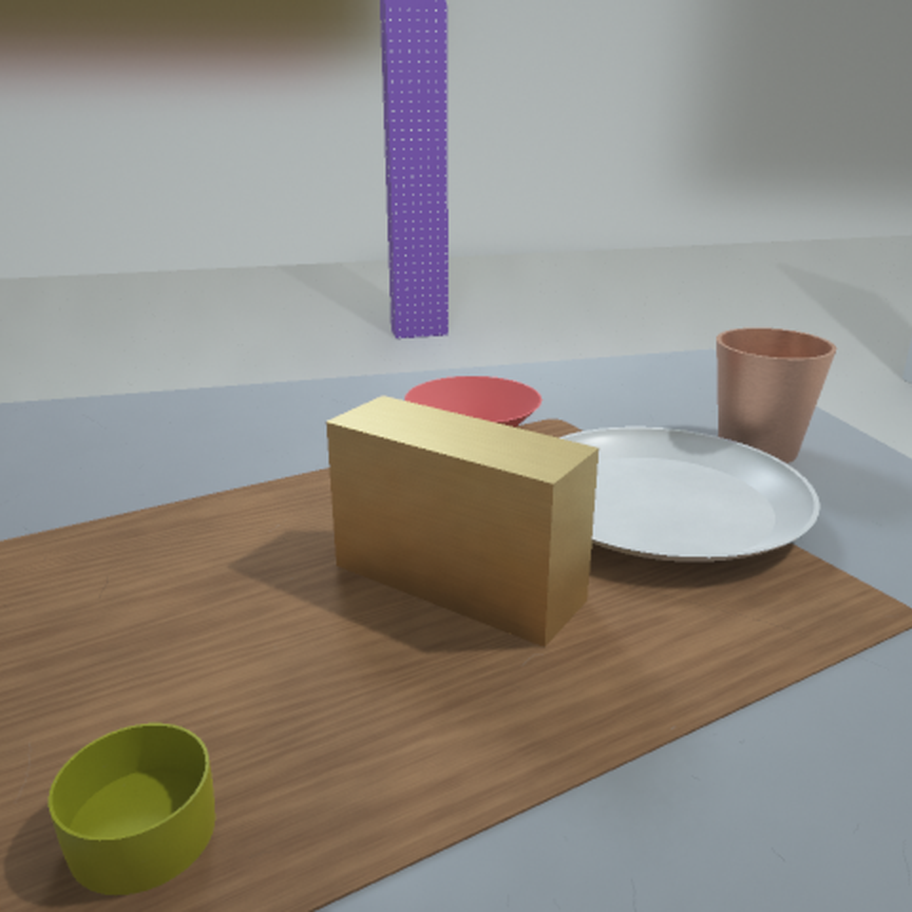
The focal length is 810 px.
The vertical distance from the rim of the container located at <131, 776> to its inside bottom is 2.1 cm.
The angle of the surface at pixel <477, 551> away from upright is 0°.
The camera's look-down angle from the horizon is 24°.
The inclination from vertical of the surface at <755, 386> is 8°.
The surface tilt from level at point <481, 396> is 47°.
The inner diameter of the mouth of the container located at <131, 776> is 5.1 cm.
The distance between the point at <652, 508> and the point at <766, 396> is 12.6 cm.
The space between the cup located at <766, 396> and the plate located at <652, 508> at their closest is 1.4 cm.
